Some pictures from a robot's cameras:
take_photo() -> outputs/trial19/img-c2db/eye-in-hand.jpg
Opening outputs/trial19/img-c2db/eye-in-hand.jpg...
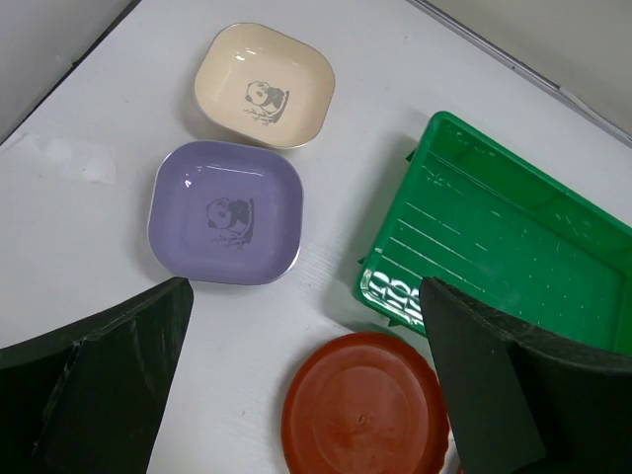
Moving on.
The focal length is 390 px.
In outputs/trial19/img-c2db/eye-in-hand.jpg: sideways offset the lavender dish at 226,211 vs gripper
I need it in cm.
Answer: 9.1 to the left
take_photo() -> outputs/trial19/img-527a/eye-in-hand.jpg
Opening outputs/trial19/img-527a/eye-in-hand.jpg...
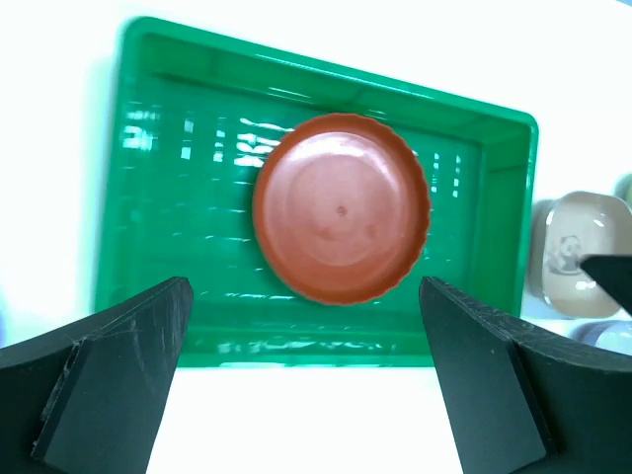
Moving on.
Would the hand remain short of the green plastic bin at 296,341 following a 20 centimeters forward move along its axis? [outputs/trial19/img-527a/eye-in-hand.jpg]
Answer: nope
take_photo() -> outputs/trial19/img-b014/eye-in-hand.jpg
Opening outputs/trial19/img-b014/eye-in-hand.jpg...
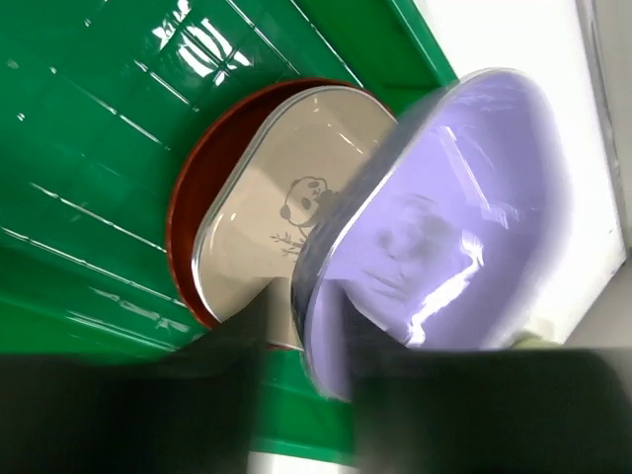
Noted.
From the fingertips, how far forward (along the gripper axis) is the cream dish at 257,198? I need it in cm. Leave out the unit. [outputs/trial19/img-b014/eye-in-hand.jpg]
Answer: 5.7
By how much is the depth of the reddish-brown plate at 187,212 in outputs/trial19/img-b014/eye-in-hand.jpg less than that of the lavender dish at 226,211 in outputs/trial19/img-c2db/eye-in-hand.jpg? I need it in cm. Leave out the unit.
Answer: 21.3
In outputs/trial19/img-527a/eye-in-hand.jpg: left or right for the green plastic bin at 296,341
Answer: left
